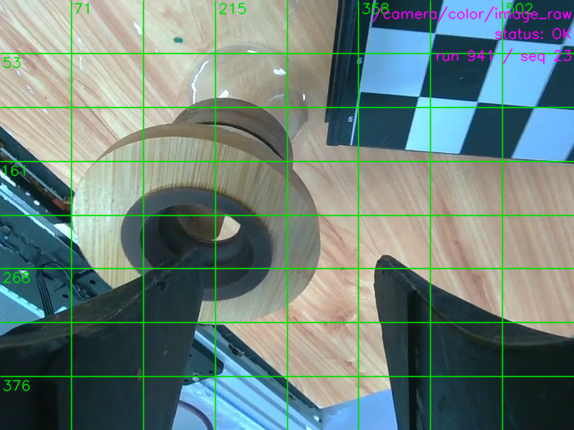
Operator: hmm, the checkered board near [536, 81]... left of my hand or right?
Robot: Right
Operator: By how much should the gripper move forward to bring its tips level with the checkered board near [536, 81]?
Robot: Roughly 11.9cm
